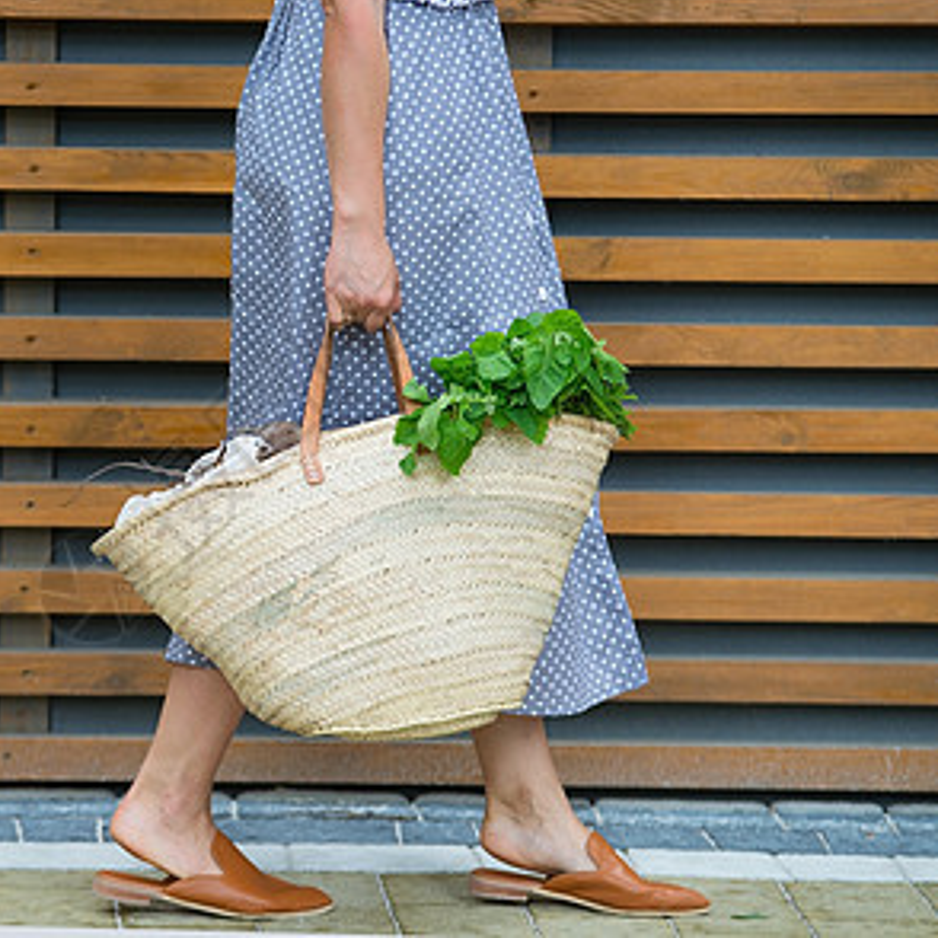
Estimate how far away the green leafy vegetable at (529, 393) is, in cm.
525.5
